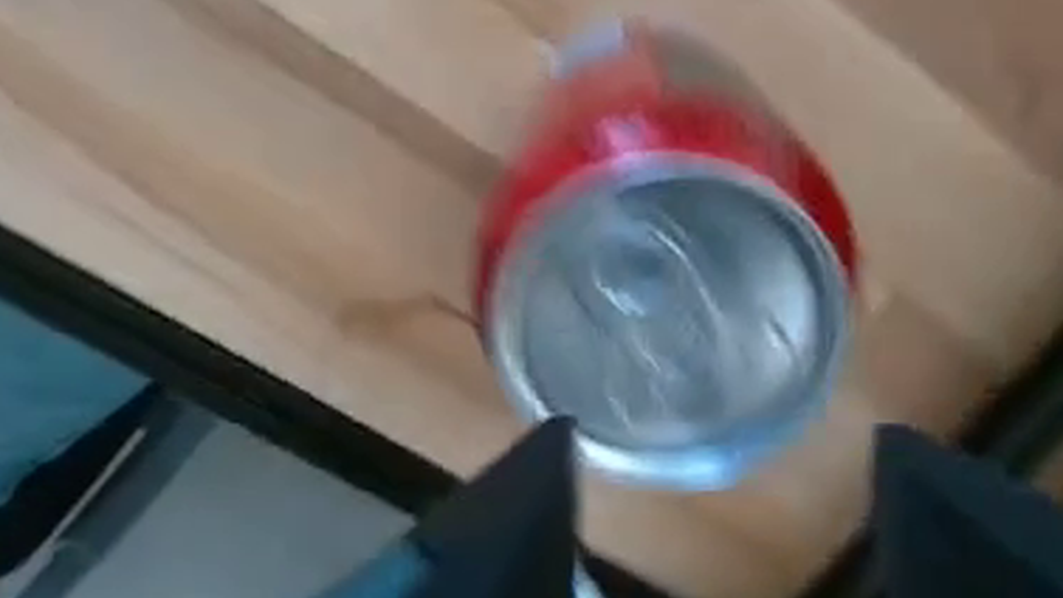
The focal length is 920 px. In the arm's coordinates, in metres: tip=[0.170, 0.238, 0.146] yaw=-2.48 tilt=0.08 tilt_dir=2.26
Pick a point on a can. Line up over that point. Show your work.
Can: at (666, 252)
Spot straight below the gripper: (729, 328)
Error right in the image ≈ -0.009 m
Error up in the image ≈ 0.012 m
Image right, in the arm's axes = (cos(yaw), sin(yaw)) = (cos(-2.48), sin(-2.48)) = (-0.789, -0.614)
Image up, in the arm's axes = (-sin(yaw), cos(yaw)) = (0.614, -0.789)
Move = error right · image right + error up · image up = -0.009 · (-0.789, -0.614) + 0.012 · (0.614, -0.789) = (0.014, -0.004) m
New position = tip + move = (0.170, 0.238) + (0.014, -0.004) = (0.184, 0.234) m
Length of the move = √(0.014² + (-0.004)²) = 0.015 m
Lined up before moving (within 0.02 m)? 0.015 < 0.02, so yes
